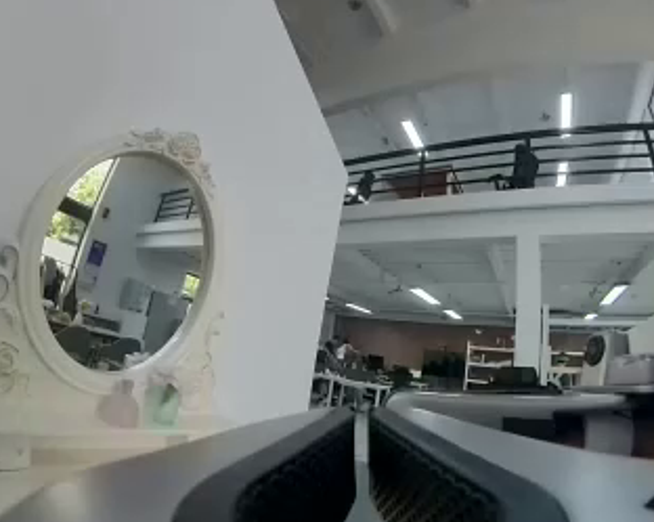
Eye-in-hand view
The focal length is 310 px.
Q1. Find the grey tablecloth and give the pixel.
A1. Grey tablecloth not found.

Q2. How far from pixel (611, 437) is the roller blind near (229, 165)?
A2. Can't see any roller blind.

